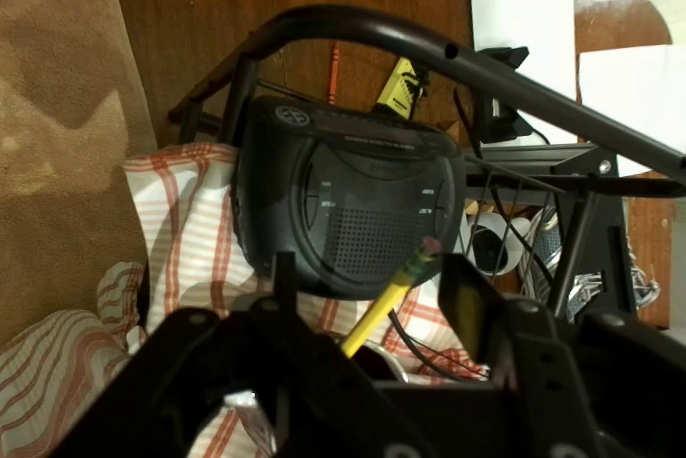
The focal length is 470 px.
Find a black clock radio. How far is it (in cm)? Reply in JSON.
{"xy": [348, 182], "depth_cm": 23.6}
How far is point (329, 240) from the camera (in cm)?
23.7
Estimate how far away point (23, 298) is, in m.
0.517
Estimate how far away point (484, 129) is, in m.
0.716
